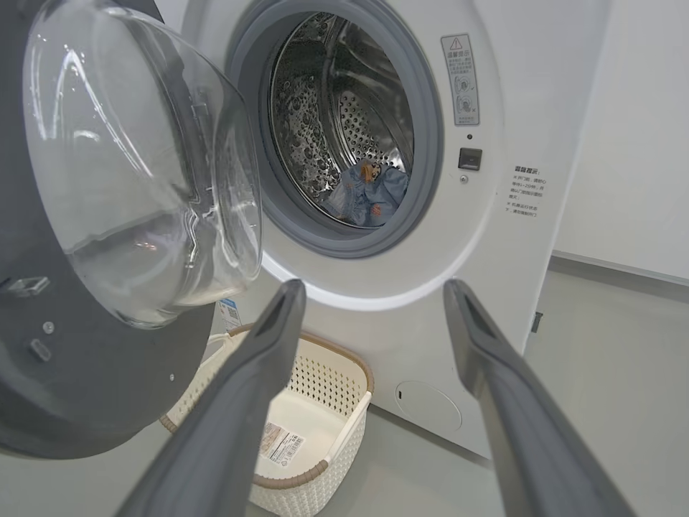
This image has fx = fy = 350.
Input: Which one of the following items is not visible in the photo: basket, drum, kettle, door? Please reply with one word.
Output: Kettle
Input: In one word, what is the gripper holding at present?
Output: Nothing
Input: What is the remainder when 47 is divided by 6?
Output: The remainder is five.
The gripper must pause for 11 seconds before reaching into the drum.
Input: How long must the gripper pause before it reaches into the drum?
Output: The gripper must pause for 11 seconds.
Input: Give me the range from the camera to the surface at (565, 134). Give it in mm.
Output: 287 mm or so.
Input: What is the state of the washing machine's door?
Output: The washing machine's door is open.
